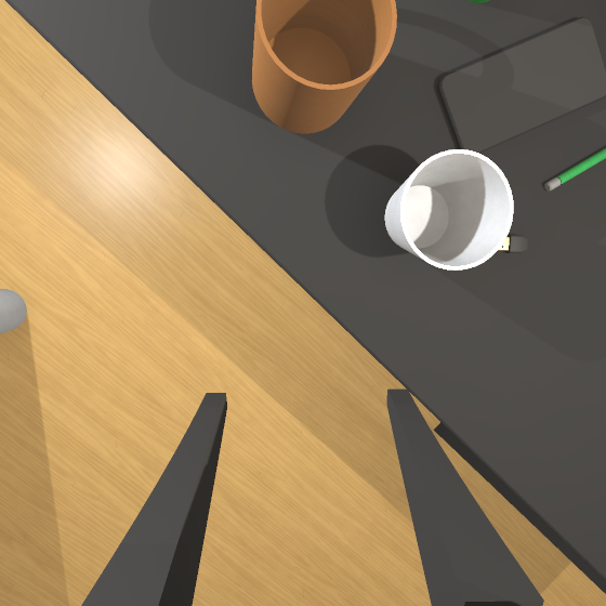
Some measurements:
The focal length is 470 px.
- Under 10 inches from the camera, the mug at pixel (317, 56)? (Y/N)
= N
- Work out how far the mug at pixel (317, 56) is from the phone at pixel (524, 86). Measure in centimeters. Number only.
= 18.4
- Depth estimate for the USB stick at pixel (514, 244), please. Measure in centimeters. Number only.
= 42.6
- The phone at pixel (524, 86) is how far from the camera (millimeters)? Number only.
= 411
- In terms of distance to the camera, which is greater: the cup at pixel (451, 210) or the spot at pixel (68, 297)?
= spot at pixel (68, 297)
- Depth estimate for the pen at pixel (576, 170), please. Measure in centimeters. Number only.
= 42.6
